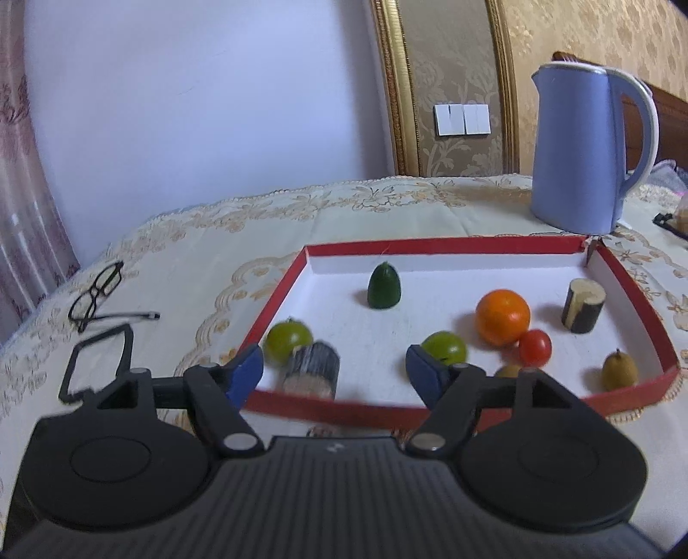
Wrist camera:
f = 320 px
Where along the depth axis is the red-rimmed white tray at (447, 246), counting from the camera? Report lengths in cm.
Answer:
30.4 cm
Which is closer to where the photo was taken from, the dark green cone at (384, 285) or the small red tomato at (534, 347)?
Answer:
The small red tomato
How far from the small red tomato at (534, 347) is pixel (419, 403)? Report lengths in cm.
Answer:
8.8 cm
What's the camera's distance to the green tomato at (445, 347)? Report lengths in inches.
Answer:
7.4 in
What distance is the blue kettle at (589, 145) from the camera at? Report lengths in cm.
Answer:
28.5 cm
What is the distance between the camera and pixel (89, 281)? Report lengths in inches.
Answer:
17.6 in
